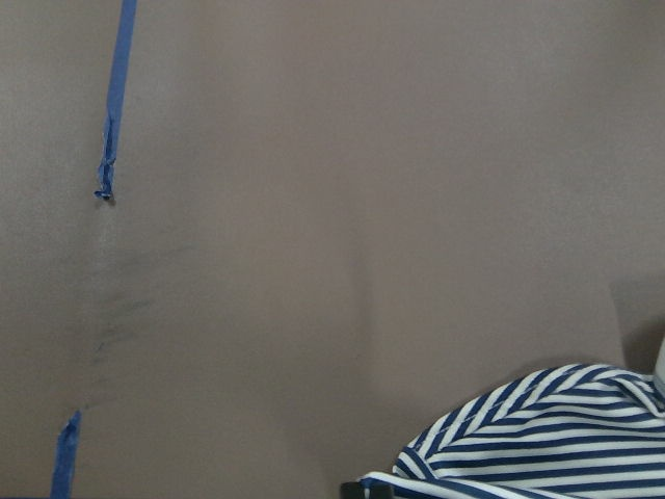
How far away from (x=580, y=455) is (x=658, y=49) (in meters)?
0.209

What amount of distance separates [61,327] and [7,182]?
3.67 inches

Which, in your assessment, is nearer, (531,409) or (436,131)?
(531,409)

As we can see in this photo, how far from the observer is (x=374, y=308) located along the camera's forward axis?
0.226 metres

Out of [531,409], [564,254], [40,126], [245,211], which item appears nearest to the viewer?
[531,409]

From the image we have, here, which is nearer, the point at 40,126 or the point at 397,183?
the point at 397,183

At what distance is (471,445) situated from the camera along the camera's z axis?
203 millimetres

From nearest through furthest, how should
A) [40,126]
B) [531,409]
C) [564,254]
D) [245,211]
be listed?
[531,409]
[564,254]
[245,211]
[40,126]

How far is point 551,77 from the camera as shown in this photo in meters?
0.252

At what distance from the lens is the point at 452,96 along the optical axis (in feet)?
0.836

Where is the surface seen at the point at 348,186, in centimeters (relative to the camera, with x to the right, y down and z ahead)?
(0.8, -3.3, 24.6)

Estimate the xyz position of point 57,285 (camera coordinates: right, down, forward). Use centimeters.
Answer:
(-14.1, 1.7, 24.7)

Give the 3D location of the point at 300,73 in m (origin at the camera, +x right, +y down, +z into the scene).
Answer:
(-0.018, -0.100, 0.269)

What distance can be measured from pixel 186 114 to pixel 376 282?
0.466 feet

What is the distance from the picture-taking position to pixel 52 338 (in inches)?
9.40

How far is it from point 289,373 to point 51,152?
18.4cm

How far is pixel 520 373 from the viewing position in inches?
8.32

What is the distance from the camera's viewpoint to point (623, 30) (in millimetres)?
256

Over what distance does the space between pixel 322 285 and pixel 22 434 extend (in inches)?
6.21

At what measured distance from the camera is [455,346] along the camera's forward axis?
0.217 m

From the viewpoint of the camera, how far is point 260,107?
26.5cm
